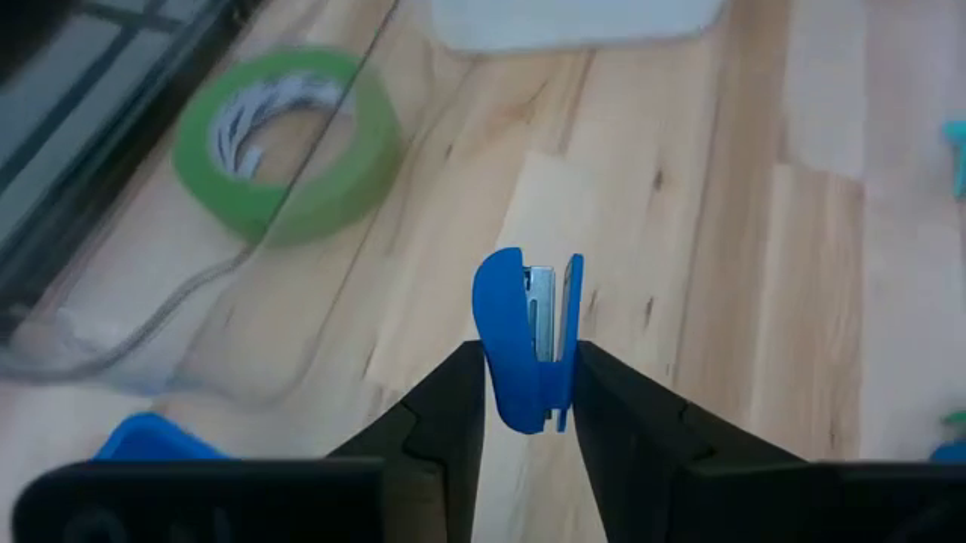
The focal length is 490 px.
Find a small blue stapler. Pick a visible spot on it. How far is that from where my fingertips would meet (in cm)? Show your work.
Where the fingertips would meet: pixel (531, 361), depth ≈ 11.0 cm
Small blue stapler: pixel (527, 343), depth ≈ 10.5 cm
Ahead = object depth − fingertip depth = 10.5 − 11.0 = -0.5 cm
Right of the fingertips ≈ -0.1 cm
Down from the fingertips ≈ -0.5 cm
Straight-line distance = √(ahead² + right² + down²) = √((-0.5)² + (-0.1)² + (-0.5)²) = 0.7 cm
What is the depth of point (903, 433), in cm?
20.2
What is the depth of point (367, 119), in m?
0.264
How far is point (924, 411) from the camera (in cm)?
20.5
